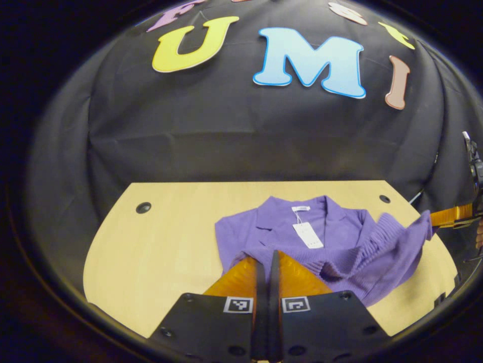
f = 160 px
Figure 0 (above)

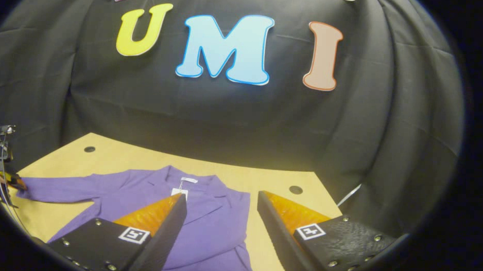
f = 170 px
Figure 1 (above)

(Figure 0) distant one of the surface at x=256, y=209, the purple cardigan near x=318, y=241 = The surface at x=256, y=209.
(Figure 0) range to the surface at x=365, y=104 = 39.6 cm.
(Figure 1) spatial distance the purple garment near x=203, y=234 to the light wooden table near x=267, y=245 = 14.6 cm.
